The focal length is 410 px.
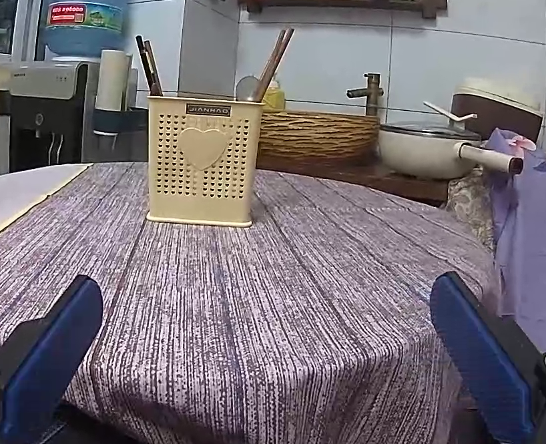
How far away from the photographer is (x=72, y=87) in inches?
37.71

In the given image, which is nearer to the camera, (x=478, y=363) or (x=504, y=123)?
(x=478, y=363)

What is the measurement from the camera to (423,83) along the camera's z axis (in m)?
1.30

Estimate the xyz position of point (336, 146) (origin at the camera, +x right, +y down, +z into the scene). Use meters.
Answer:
(0.167, -0.197, 1.065)

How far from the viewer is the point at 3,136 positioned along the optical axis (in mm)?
1085

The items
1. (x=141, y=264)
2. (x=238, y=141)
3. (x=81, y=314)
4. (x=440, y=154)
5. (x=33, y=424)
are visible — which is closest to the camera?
(x=33, y=424)

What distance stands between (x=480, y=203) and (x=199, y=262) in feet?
2.52

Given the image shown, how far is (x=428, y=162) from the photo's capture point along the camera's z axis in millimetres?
933

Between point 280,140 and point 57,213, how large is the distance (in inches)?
28.05

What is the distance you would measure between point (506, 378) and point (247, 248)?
377mm

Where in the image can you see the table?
(265, 330)

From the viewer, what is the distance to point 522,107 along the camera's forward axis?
1.02 metres

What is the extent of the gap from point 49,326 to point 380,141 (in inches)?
40.36

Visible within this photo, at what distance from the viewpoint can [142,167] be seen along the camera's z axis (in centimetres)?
85.0

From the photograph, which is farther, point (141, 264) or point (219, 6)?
point (219, 6)

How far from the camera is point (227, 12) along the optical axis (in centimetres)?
135.9

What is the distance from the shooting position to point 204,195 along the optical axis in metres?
0.50

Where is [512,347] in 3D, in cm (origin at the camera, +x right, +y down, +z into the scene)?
(5.5, 3.1, 8.1)
